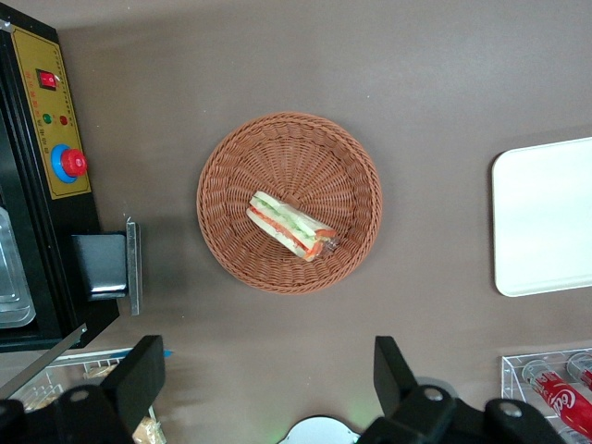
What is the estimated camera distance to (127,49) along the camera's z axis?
565 millimetres

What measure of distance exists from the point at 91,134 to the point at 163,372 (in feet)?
1.891

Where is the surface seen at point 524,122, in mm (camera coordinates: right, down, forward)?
(367, -170, 579)

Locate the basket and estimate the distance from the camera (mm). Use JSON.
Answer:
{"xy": [230, 152], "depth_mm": 566}

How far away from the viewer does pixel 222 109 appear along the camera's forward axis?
1.920ft

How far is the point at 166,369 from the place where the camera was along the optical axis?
2.325 feet

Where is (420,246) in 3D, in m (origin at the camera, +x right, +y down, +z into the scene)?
(0.216, 0.035, 0.636)

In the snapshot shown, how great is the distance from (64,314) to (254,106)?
428 mm

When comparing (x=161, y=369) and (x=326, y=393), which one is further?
(x=326, y=393)

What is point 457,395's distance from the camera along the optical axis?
70.8 cm

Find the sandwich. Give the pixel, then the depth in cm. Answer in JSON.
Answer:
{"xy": [288, 227], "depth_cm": 53.5}

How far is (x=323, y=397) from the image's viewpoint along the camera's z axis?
71.7cm

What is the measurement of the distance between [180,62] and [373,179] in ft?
1.173

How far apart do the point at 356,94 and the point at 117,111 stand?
39.2cm

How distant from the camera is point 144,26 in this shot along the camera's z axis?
1.827 ft

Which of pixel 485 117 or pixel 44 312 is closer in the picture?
pixel 44 312

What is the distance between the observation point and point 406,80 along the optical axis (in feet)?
1.865

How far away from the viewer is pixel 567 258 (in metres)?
0.631

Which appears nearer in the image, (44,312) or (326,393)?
(44,312)
